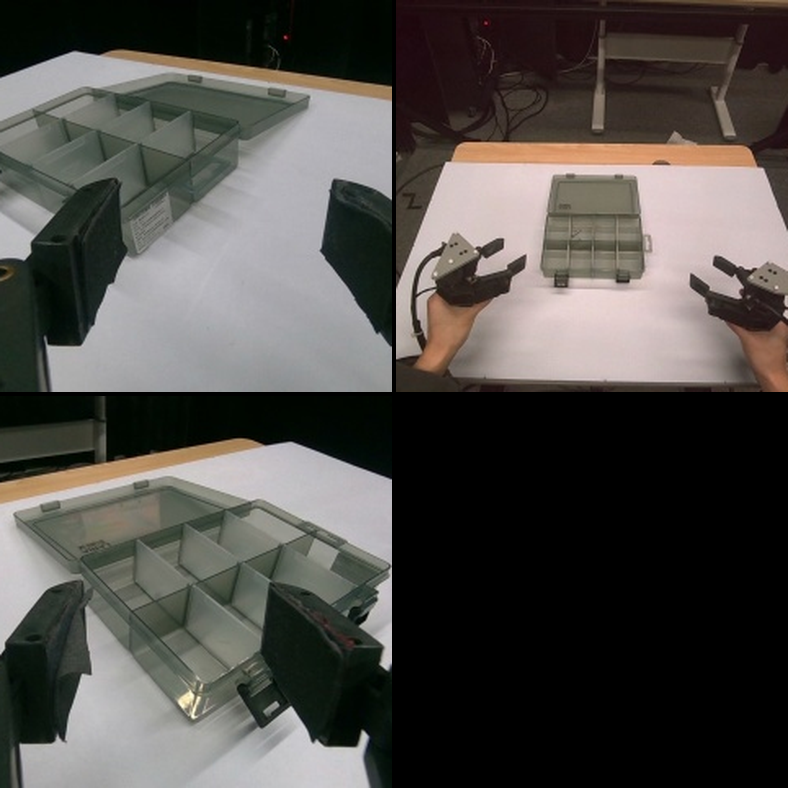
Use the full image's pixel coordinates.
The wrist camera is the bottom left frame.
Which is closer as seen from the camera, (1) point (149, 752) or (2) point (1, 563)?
(1) point (149, 752)

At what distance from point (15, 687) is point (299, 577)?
0.257 meters

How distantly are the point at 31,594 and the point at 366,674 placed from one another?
24.5 centimetres

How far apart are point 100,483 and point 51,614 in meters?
0.392

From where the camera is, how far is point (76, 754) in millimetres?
177

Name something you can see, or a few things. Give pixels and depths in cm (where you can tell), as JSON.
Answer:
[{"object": "box", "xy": [219, 599]}, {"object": "black latch", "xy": [260, 702], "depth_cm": 20.1}]

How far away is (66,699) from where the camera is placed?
80 mm

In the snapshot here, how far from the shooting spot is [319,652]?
0.081 m

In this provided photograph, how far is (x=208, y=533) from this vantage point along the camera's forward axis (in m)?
0.328

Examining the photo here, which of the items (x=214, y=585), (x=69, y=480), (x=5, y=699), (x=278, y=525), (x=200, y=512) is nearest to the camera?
(x=5, y=699)

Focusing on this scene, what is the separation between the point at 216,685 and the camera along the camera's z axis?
0.183 m

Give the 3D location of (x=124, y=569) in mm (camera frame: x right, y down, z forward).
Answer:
(-58, -18, 283)

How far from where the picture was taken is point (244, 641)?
0.217 metres

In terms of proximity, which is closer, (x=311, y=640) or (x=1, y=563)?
(x=311, y=640)

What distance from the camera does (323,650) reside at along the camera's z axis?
7.9cm

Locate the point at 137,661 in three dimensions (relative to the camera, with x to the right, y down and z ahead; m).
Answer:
(-0.038, 0.045, 0.229)

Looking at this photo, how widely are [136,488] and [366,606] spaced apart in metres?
0.277

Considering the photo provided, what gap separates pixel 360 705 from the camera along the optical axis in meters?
0.077
